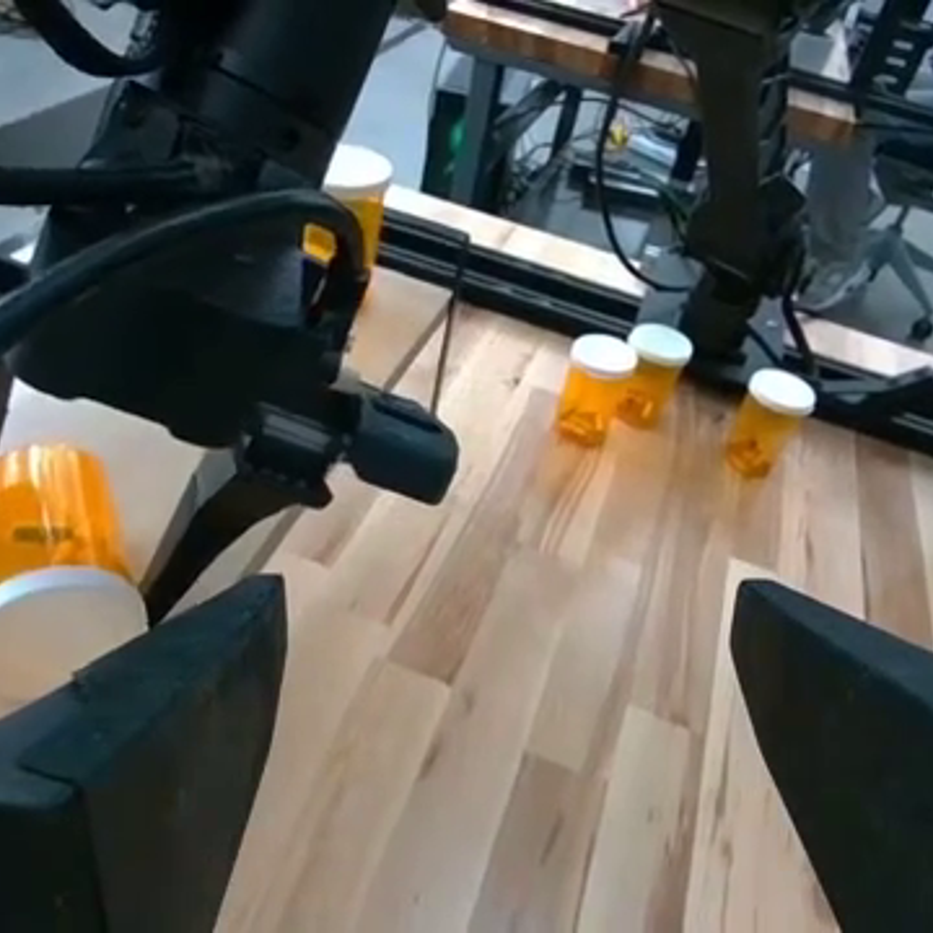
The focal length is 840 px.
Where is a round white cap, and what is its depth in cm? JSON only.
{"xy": [783, 392], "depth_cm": 56.8}
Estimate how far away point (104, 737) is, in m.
0.06
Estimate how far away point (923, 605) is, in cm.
52.8
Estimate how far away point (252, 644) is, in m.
0.09
